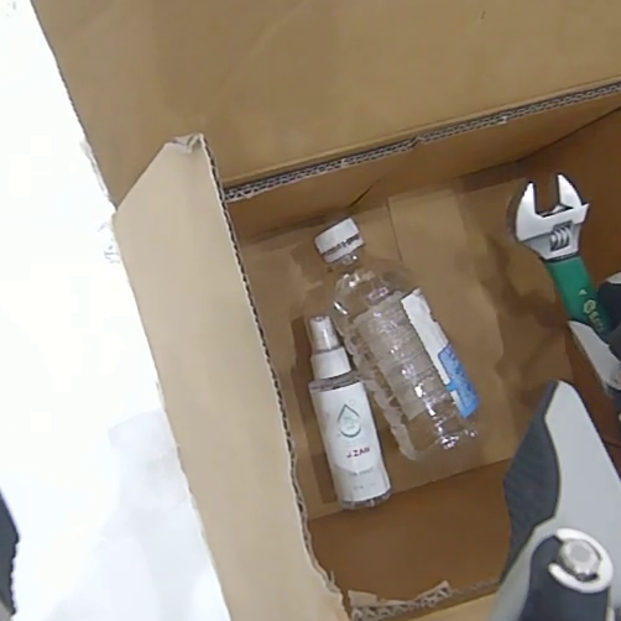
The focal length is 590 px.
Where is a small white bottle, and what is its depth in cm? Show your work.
Location: (337, 391)
Opposite edges: (318, 316), (368, 506)
Apparent size = sqrt((368 - 318)**2 + (506 - 316)**2) = 196 px
Actual size ~ 13.9 cm
Distance from the camera = focal length * actual size / apparent size = 590 * 13.9 / 196 = 41.8 cm
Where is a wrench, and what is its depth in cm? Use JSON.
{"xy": [551, 236], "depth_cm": 31.3}
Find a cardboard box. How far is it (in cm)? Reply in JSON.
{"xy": [408, 27], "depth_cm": 24.2}
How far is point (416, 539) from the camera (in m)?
0.370
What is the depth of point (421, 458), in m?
0.415
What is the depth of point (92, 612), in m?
0.452
